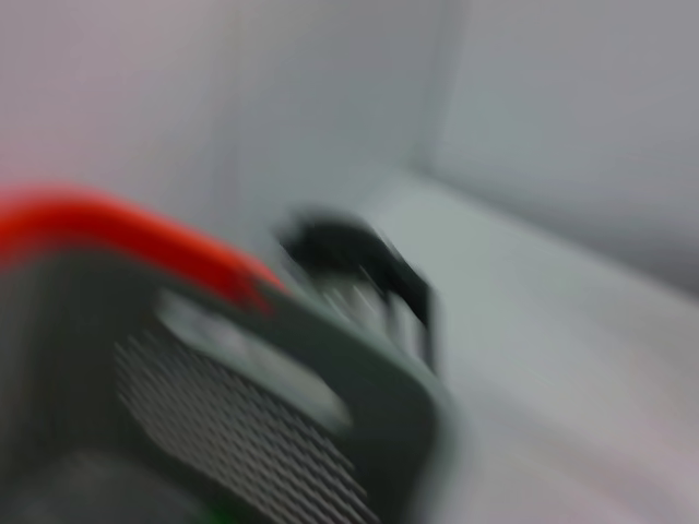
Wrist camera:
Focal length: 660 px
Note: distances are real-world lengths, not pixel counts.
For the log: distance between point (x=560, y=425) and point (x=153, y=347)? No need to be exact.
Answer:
~0.34 meters
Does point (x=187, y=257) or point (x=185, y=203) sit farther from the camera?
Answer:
Point (x=185, y=203) is deeper.
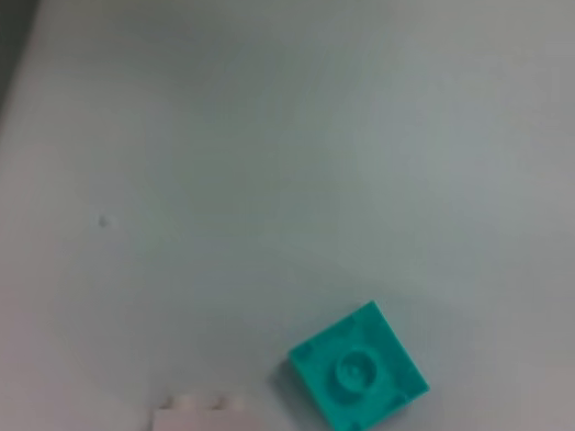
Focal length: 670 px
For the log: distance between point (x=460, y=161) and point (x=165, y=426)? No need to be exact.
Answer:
~0.13 meters
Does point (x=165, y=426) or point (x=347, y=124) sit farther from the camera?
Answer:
Point (x=347, y=124) is deeper.
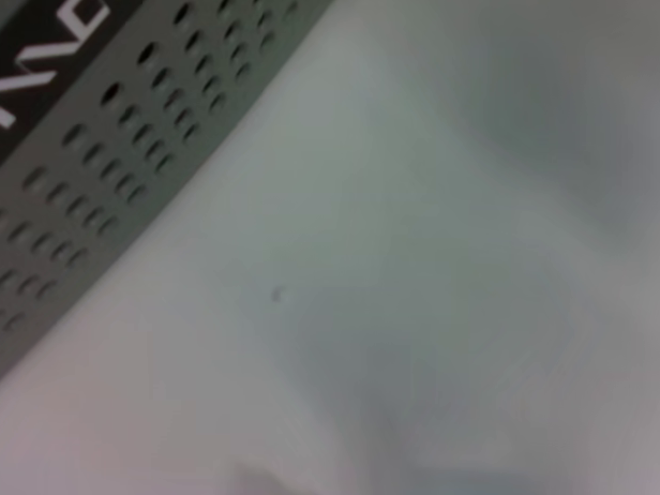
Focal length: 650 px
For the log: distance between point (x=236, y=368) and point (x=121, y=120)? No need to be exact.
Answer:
~0.09 meters
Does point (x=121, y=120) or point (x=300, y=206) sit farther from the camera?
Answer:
Point (x=300, y=206) is deeper.
